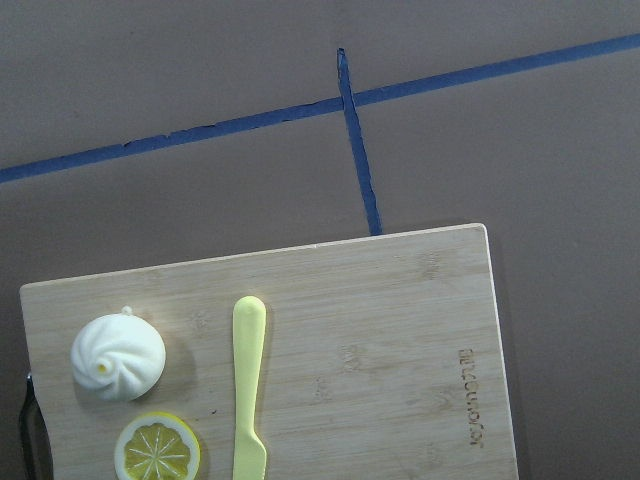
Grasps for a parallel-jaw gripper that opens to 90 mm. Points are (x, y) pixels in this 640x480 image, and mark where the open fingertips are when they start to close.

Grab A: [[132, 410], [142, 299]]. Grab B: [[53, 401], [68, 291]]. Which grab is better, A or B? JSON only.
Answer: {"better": "A", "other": "misses"}

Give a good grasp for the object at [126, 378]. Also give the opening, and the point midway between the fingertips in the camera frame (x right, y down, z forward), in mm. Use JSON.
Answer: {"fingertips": [[95, 302], [154, 405]], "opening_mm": 81, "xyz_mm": [-134, 76, 319]}

